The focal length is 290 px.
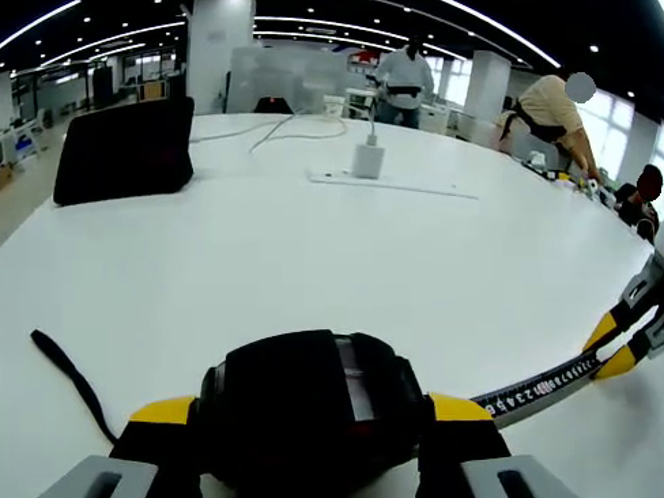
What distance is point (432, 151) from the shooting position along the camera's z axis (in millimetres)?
736

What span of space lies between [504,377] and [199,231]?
1.028 feet

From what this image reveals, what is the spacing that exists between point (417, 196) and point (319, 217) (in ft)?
0.60

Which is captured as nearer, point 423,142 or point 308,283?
point 308,283

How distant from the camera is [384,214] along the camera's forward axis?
359 millimetres

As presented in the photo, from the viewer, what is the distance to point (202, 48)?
11.850 feet

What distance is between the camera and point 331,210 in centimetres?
34.9

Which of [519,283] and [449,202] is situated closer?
[519,283]

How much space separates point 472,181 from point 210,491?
25.95 inches

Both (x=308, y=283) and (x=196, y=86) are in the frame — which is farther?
(x=196, y=86)

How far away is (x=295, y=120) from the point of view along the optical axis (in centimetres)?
82.8

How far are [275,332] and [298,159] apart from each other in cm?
37.6

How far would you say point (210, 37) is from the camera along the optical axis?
355.9cm

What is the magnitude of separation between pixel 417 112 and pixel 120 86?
16.810ft

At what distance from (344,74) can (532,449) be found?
45.82 inches

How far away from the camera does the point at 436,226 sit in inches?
13.97

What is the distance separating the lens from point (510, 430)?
13.9 centimetres

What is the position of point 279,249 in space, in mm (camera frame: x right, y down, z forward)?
(-50, 0, 270)

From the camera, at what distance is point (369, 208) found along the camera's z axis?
0.37m

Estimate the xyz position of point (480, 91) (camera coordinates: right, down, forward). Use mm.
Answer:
(3231, -3422, 4939)

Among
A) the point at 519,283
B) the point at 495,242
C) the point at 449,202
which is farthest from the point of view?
the point at 449,202

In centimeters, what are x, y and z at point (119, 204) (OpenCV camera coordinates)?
(-28.8, -6.6, 31.1)

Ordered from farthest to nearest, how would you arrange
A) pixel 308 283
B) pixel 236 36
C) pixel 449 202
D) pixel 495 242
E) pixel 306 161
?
pixel 236 36 → pixel 306 161 → pixel 449 202 → pixel 495 242 → pixel 308 283
